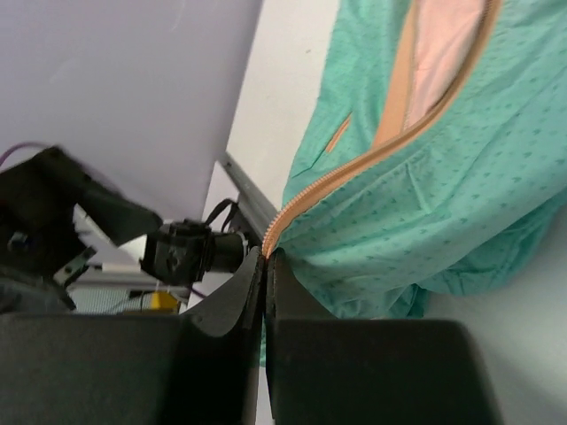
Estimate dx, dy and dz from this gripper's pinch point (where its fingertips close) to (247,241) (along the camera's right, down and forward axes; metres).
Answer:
(-0.048, 0.018, 0.373)

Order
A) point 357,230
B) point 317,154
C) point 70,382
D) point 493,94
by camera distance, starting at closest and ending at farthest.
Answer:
point 70,382 → point 357,230 → point 493,94 → point 317,154

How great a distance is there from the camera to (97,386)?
1.16 inches

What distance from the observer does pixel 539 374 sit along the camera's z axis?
17.9 cm

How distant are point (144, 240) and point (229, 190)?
245 mm

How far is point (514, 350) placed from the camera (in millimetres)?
192

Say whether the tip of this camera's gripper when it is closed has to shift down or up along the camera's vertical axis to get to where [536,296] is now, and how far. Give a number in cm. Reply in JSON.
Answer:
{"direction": "down", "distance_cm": 2.6}

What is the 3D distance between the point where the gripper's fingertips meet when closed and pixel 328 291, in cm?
2.9

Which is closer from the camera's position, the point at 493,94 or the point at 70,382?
the point at 70,382

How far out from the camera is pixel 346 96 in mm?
337

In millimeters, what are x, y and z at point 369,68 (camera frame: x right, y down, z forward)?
(76, -132, 305)

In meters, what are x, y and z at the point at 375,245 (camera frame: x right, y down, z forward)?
(0.037, 0.011, 0.140)

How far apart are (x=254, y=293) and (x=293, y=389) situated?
0.07 metres

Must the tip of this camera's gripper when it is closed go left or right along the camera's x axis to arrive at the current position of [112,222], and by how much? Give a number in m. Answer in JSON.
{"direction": "left", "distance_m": 0.141}

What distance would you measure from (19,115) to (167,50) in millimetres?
285

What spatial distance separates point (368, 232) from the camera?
15.1 cm

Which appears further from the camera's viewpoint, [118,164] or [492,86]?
[118,164]

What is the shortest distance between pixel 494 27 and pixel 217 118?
1.991 feet

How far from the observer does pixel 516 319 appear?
19.3cm

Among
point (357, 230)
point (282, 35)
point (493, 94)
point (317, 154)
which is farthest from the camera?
point (282, 35)

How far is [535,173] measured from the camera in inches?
5.87

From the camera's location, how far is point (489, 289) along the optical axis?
19.9 cm

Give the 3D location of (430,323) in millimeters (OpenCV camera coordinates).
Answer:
(14, 10, 34)

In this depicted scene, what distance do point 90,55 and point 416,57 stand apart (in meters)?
0.60

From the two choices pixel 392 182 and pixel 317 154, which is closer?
pixel 392 182

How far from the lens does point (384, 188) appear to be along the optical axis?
15.7 cm

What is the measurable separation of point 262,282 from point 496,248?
147 millimetres
